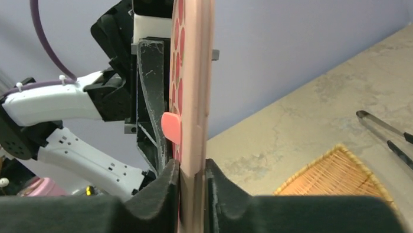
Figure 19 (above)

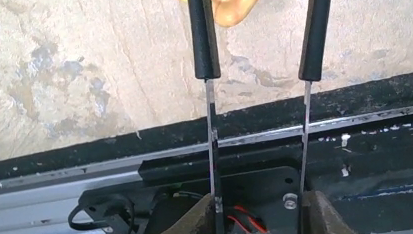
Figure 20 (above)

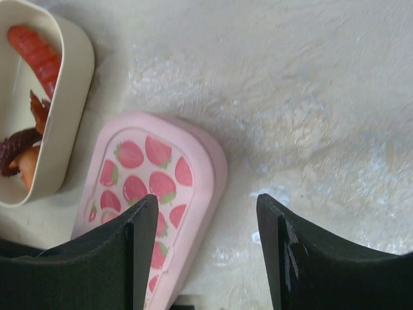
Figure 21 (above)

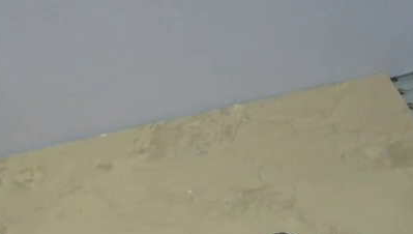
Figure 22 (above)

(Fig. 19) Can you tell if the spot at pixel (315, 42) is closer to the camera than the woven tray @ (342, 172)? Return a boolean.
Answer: false
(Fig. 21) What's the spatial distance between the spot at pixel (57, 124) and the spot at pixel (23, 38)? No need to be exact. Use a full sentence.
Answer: A string stretched from the spot at pixel (57, 124) to the spot at pixel (23, 38) would measure 89 millimetres.
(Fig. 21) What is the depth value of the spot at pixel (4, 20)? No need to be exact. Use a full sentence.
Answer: Seen from the camera, the spot at pixel (4, 20) lies at a depth of 263 millimetres.
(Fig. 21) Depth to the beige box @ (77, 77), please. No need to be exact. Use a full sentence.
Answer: The estimated depth of the beige box @ (77, 77) from the camera is 250 millimetres.
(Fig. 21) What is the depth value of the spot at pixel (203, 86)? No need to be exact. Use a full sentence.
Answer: Relative to the camera, the spot at pixel (203, 86) sits at a depth of 239 millimetres.
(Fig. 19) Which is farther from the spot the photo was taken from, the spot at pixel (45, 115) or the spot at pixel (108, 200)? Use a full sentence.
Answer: Comparing how far the spot at pixel (45, 115) and the spot at pixel (108, 200) are from the camera, the farther is the spot at pixel (45, 115).
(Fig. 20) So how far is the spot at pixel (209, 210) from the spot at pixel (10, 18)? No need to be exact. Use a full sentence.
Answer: The spot at pixel (209, 210) and the spot at pixel (10, 18) are 228 millimetres apart.
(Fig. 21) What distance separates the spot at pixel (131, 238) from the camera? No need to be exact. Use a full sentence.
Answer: The spot at pixel (131, 238) has a depth from the camera of 96 millimetres.
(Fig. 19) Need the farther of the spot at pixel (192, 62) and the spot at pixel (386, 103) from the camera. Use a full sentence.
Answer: Between the spot at pixel (192, 62) and the spot at pixel (386, 103), the greater distance from the camera belongs to the spot at pixel (386, 103).
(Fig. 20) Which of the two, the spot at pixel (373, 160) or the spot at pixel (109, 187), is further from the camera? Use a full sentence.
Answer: Of the spot at pixel (373, 160) and the spot at pixel (109, 187), the camera is farther from the spot at pixel (109, 187).
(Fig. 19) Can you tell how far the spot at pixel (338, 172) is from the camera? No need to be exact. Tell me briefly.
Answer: The spot at pixel (338, 172) sits 458 millimetres from the camera.
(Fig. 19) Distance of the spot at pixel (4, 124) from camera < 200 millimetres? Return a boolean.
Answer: false
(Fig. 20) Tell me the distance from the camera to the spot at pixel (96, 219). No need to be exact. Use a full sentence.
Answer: The distance from the camera to the spot at pixel (96, 219) is 407 millimetres.
